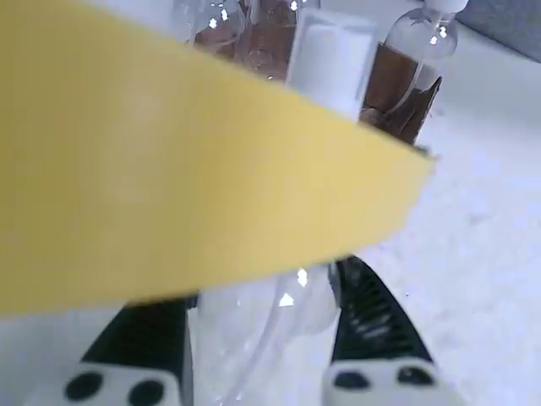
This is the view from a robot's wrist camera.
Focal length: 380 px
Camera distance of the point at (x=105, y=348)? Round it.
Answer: Estimated at 3 inches.
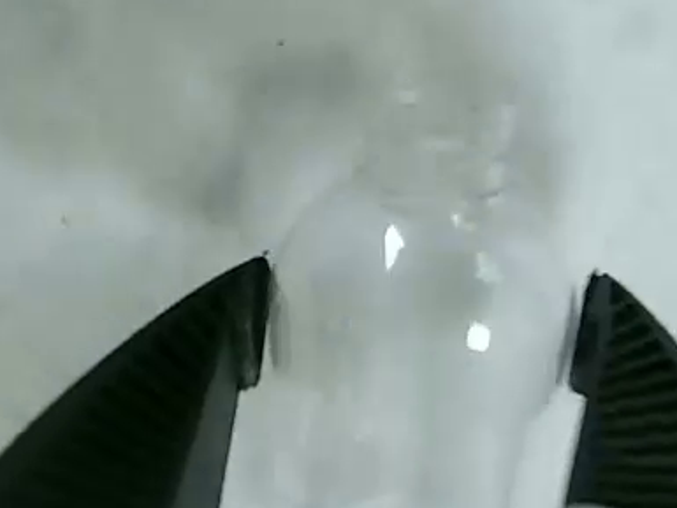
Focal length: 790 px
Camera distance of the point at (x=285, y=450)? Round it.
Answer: Estimated at 6 inches.
